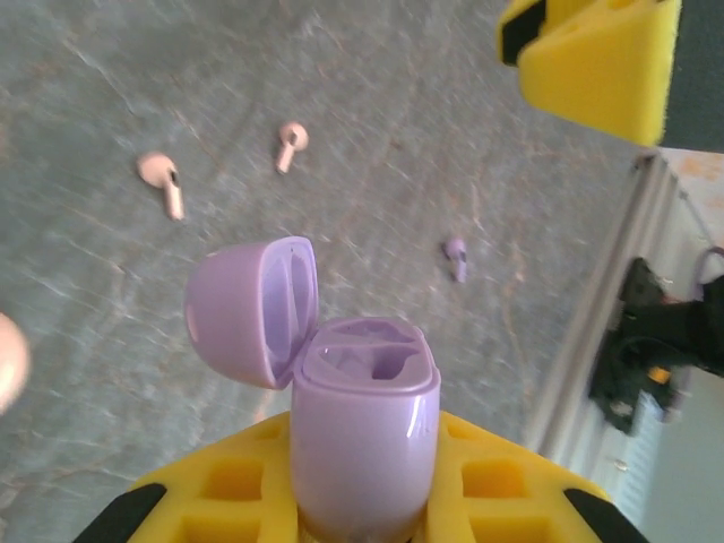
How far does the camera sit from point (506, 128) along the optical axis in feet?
1.36

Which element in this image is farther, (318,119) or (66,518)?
(318,119)

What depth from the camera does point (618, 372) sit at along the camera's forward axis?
0.42 metres

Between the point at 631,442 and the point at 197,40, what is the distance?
1.634ft

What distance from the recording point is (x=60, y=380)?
188 mm

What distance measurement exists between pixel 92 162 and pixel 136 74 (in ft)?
0.19

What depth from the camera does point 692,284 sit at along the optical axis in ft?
1.95

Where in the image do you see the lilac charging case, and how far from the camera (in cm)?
(364,419), 5.2 cm

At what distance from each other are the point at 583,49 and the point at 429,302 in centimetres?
21.9

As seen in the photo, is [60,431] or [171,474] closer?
[171,474]

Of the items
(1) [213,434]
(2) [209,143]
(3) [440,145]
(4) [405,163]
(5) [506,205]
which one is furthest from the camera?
(5) [506,205]

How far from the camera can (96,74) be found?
0.726 feet

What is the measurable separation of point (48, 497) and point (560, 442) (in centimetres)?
35.4

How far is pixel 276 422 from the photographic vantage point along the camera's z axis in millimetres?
81

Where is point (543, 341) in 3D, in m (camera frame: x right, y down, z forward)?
(0.161, 0.059, 0.382)

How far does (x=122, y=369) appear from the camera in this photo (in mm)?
202

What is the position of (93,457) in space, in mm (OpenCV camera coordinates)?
(-113, 79, 189)

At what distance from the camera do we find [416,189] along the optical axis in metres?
0.33
